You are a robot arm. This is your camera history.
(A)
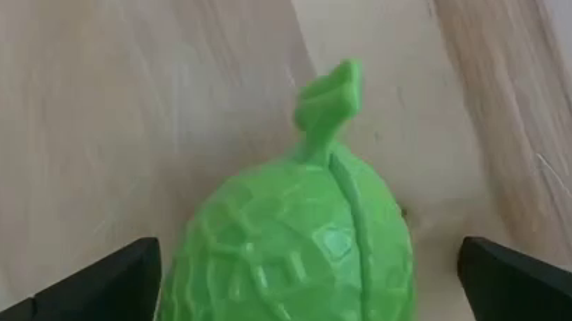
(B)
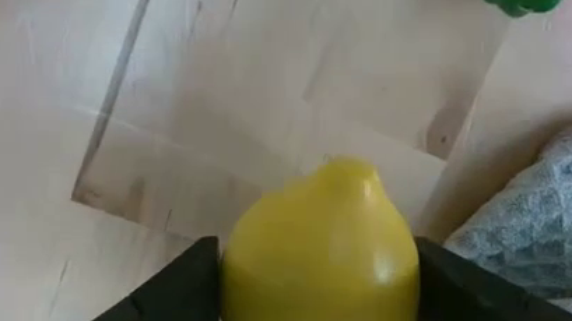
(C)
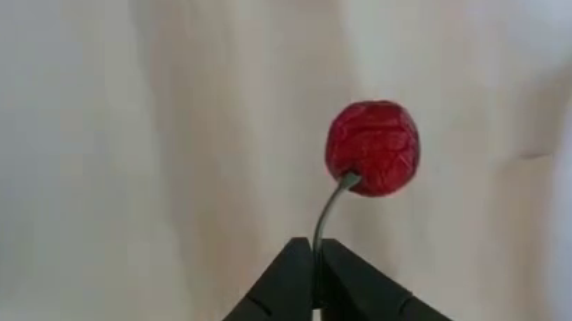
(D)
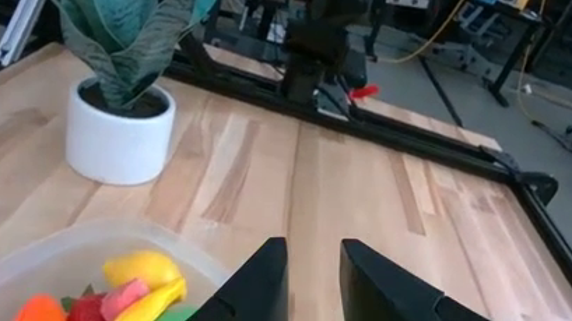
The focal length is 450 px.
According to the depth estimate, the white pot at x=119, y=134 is 0.41 metres from the camera.
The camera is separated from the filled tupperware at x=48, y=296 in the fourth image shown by 0.28 metres.
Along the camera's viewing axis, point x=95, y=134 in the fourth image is 0.41 metres out.
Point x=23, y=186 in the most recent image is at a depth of 0.40 metres.
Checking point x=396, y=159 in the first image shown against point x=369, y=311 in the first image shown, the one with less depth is point x=369, y=311 in the first image shown.
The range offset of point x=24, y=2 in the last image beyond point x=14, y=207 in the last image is 0.20 metres.
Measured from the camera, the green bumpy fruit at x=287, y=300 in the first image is 0.08 metres away.
